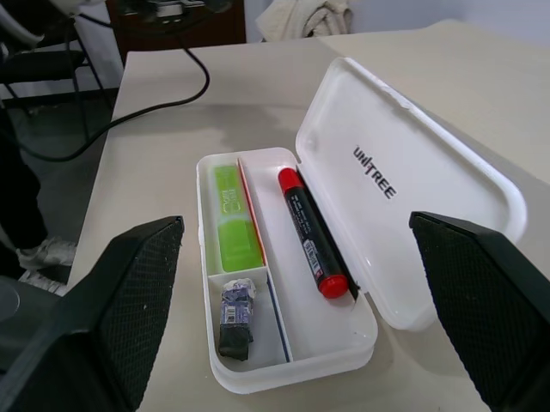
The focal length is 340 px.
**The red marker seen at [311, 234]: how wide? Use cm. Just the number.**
1.6

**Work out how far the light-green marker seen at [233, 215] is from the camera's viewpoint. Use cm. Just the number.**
23.9

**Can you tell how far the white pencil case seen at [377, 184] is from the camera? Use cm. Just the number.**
20.6

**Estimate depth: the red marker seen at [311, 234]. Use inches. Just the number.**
8.8

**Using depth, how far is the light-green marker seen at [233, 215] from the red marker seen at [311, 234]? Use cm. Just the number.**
5.6

